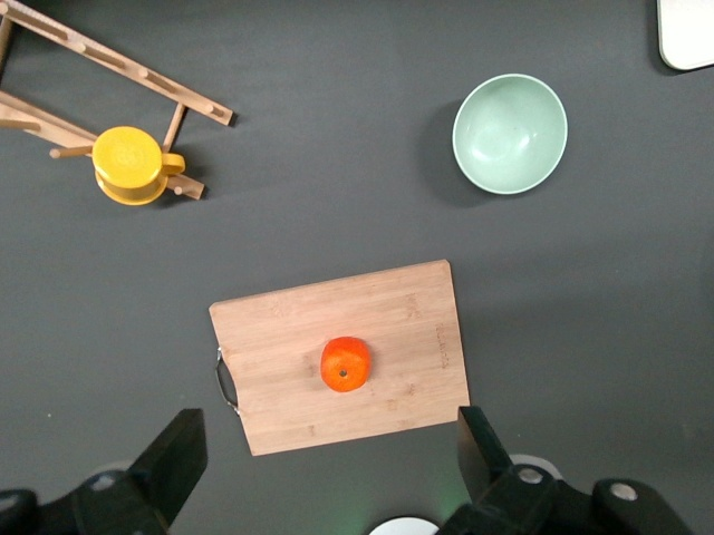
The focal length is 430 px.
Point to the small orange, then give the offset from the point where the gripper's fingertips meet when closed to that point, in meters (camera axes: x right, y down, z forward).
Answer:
[346, 363], offset (-0.007, 0.054, 0.384)

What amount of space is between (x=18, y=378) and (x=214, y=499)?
0.34 m

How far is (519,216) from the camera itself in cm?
57.7

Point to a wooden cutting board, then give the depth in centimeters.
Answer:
(279, 357), 60.3 centimeters

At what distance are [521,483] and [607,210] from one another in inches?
22.57

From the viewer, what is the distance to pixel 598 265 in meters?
0.59

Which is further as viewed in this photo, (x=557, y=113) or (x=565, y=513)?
(x=557, y=113)

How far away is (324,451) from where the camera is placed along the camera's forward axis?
65.2cm

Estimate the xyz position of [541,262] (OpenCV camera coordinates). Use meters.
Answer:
(0.248, -0.013, 0.591)

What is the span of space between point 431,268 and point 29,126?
493mm

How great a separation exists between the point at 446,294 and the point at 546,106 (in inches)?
10.25

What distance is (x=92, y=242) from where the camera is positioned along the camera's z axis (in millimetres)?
576

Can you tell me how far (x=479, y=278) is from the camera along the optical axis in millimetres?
595

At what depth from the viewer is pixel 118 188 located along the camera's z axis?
46.1 cm

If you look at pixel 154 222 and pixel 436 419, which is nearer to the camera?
pixel 154 222

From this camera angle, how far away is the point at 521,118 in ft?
1.74

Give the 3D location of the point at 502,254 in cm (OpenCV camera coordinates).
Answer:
(19.4, -2.4, 58.8)

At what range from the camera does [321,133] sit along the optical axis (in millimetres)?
550

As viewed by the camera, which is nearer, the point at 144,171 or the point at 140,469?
the point at 140,469
